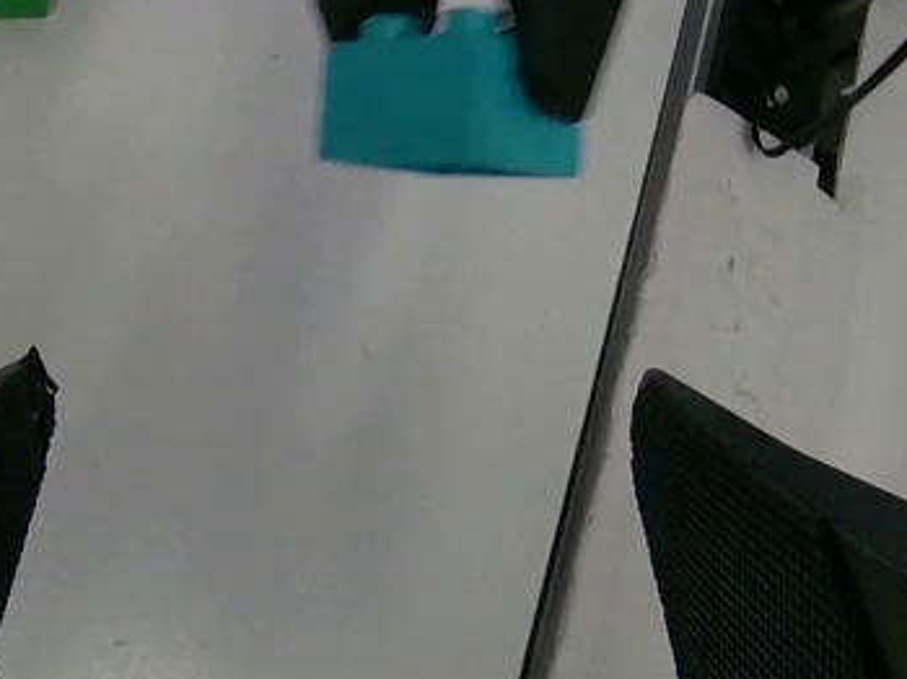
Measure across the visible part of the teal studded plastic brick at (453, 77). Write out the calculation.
Real size ≈ 2.3 cm
Opposite edges: (449, 173), (456, 15)
Size in the image = √((456 − 449)² + (173 − 15)²) = 158 px
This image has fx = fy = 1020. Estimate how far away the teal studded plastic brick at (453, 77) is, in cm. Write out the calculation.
Depth = focal length × real size / size in the image = 1020 × 2.3 / 158 = 14.8 cm
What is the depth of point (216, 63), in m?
0.436
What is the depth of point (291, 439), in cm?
41.0
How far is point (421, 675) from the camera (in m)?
0.409
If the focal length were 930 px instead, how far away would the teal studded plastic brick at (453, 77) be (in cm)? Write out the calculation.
Depth = focal length × real size / size in the image = 930 × 2.3 / 158 = 13.5 cm
